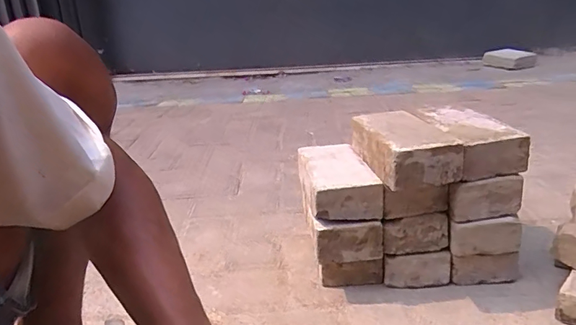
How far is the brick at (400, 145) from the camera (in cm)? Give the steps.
Edges: (351, 146), (463, 146)
Physical size ≈ 18.2 cm
Size in pixels = 463 − 351 = 112 px
Focal length ≈ 440 px
Distance from the camera = focal length × physical size ÷ size in pixels = 440 × 18.2 ÷ 112 = 71.5 cm
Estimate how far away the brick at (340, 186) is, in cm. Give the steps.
Edges: (300, 182), (382, 182)
Physical size ≈ 14.1 cm
Size in pixels = 382 − 300 = 82 px
Distance from the camera = focal length × physical size ÷ size in pixels = 440 × 14.1 ÷ 82 = 75.7 cm
